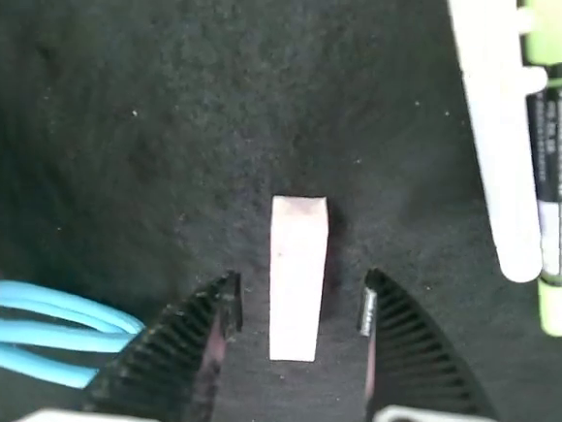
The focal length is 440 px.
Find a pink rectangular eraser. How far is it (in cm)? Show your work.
Position in the image: (296, 276)
Edge pixels: (269, 278), (322, 279)
Apparent span = √((322 − 269)² + (279 − 278)²) = 53 px
Physical span ≈ 1.6 cm
Distance from the camera = focal length × physical span / apparent span = 440 × 1.6 / 53 = 13.3 cm
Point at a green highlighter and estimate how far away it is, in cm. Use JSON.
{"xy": [554, 166], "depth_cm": 11.2}
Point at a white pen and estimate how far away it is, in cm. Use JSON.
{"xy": [496, 136], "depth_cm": 10.8}
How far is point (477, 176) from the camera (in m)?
0.125
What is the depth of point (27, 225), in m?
0.142
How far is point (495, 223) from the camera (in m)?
0.126
